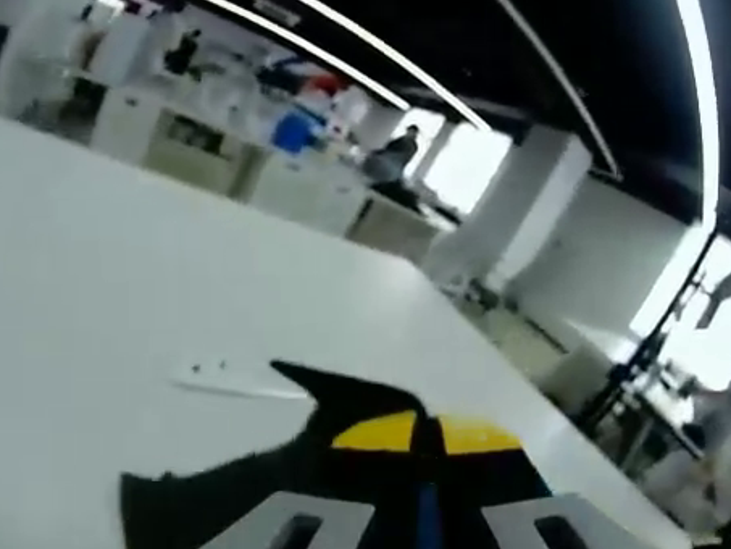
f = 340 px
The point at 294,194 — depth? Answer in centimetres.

220.8 cm.

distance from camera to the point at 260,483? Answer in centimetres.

24.1 cm.

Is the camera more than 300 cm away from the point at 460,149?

Yes.

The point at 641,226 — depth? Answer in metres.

3.358 m.

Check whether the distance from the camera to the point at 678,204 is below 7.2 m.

Yes.

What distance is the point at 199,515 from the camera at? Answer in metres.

0.185 m.

